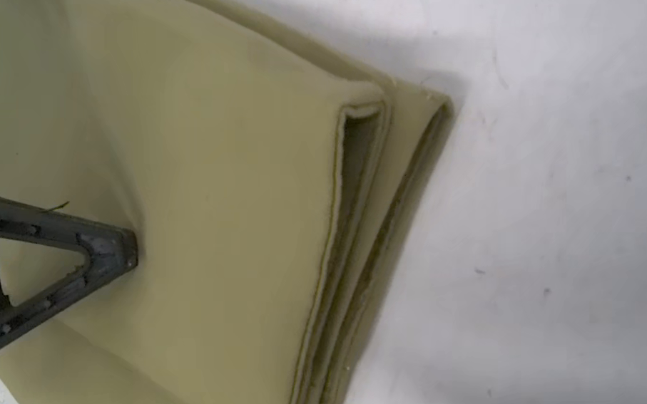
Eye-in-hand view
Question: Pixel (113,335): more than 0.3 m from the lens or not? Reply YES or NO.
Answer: NO.

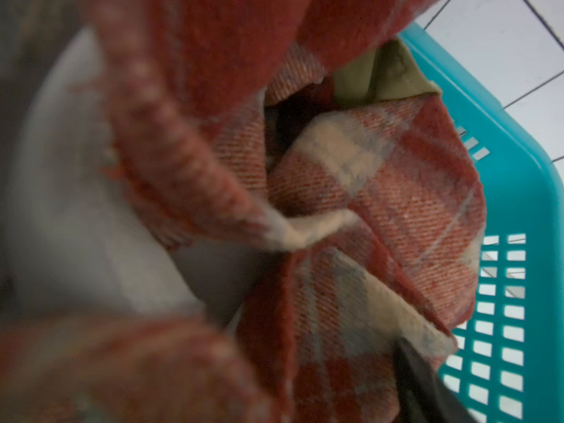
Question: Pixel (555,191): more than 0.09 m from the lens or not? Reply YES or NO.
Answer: YES.

